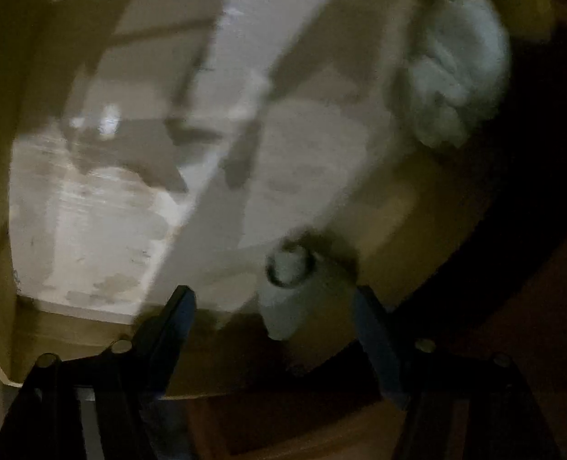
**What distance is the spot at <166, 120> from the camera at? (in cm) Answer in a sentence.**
The camera is separated from the spot at <166, 120> by 11.3 cm.

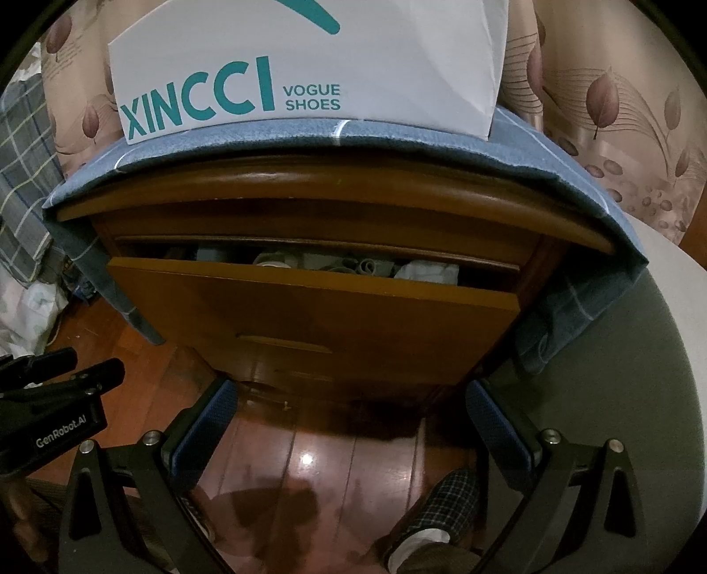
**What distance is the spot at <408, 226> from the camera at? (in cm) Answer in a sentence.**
The camera is separated from the spot at <408, 226> by 16.3 cm.

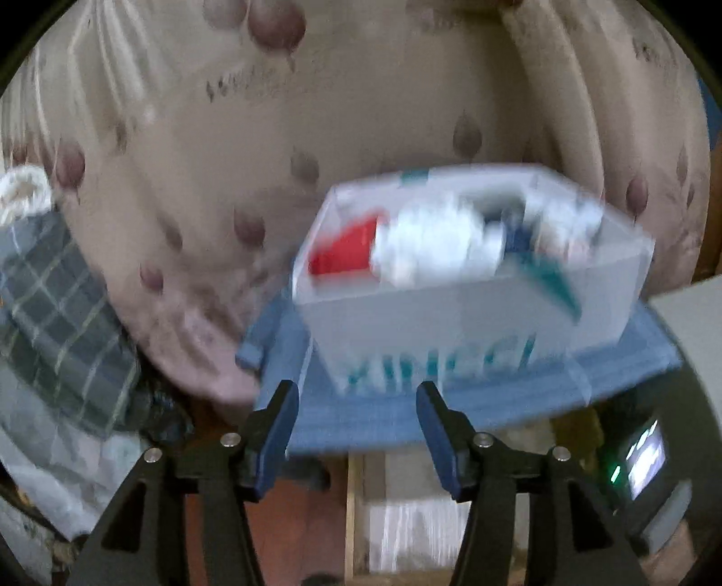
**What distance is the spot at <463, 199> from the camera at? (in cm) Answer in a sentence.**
The camera is separated from the spot at <463, 199> by 32.1 cm.

